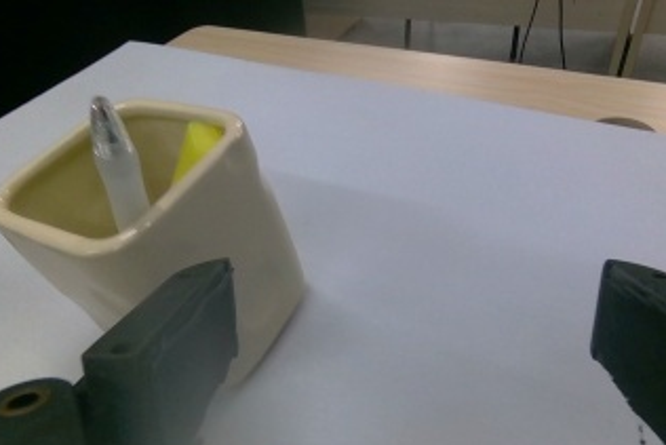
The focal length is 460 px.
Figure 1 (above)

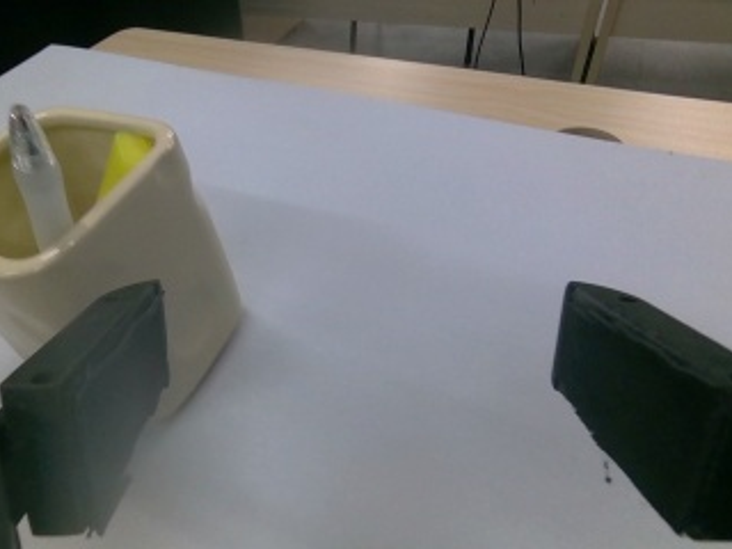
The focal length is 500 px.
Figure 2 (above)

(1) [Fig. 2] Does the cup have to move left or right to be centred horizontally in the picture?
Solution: right
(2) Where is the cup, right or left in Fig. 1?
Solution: left
